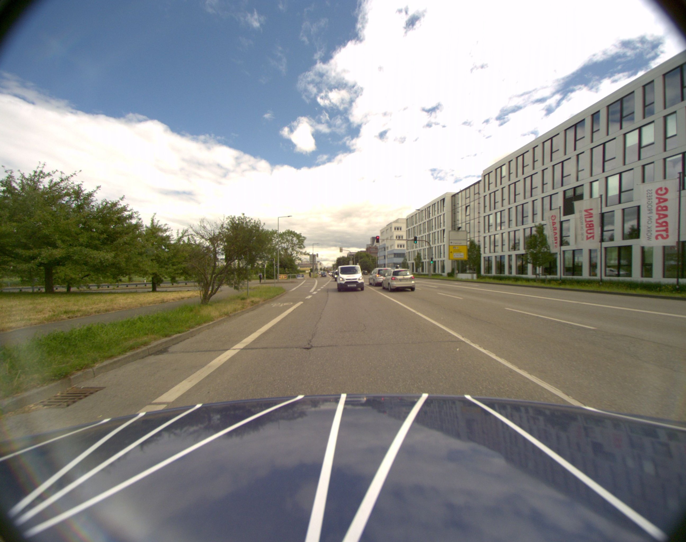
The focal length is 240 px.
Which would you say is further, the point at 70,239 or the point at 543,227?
the point at 543,227

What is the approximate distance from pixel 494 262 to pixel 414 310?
122 feet

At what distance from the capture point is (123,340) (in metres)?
5.01

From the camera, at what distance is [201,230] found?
25.4 ft

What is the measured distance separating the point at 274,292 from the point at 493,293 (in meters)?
13.6

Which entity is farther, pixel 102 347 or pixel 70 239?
pixel 70 239

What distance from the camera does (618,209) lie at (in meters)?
23.1

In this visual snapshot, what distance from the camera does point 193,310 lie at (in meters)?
8.33

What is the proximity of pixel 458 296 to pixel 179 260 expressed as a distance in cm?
2157

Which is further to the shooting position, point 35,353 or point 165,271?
point 165,271

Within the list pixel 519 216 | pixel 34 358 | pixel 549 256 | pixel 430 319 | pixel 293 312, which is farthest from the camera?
pixel 519 216

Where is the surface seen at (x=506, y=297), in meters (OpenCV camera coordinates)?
(8.31, 1.22, 12.33)

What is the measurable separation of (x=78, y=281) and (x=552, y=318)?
118 feet

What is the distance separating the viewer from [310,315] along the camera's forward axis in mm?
9173

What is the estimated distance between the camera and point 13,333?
641 centimetres

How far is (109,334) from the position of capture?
5.20 m

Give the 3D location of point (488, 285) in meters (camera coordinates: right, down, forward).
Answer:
(12.21, 0.96, 20.45)

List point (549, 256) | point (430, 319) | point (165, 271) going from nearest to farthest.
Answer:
1. point (430, 319)
2. point (165, 271)
3. point (549, 256)

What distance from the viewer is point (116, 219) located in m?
15.0

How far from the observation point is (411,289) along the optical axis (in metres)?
16.5

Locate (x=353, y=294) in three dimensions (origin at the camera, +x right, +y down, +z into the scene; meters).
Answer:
(0.69, 1.45, 16.98)

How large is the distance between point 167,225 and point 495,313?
80.9ft

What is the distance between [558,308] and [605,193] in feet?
84.5
